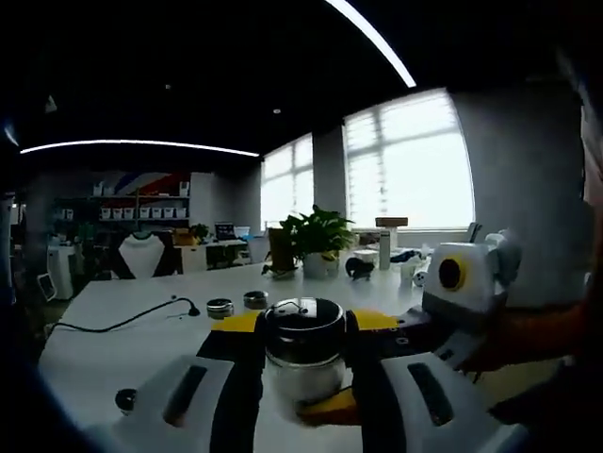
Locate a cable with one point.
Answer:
[122, 321]

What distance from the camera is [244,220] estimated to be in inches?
193.92

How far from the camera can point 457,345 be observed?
8.8 centimetres

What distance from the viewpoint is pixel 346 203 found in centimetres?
272.7

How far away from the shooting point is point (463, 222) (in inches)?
64.54

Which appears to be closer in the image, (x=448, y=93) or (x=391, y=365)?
(x=391, y=365)

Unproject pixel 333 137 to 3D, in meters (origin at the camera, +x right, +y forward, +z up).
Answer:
(0.395, 2.855, 1.353)

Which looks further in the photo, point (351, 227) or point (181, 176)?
point (181, 176)

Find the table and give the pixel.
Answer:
(113, 349)

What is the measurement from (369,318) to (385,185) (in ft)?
8.258

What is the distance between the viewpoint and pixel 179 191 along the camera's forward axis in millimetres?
4150

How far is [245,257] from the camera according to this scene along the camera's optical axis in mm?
2639

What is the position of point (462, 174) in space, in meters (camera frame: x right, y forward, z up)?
(1.659, 1.600, 0.541)

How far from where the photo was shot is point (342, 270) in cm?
111.2

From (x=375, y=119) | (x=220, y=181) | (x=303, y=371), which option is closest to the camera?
(x=303, y=371)

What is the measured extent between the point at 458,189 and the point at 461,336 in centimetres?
222.7

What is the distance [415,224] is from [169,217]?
491.6 centimetres

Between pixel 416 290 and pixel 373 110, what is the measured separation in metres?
2.597

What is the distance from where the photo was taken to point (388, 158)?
2294 mm
